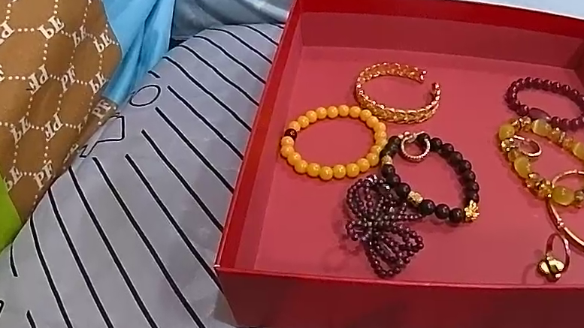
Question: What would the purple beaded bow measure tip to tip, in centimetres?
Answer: 5 centimetres

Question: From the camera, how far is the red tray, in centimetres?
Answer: 32 centimetres

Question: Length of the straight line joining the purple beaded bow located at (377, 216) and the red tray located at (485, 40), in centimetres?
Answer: 19 centimetres

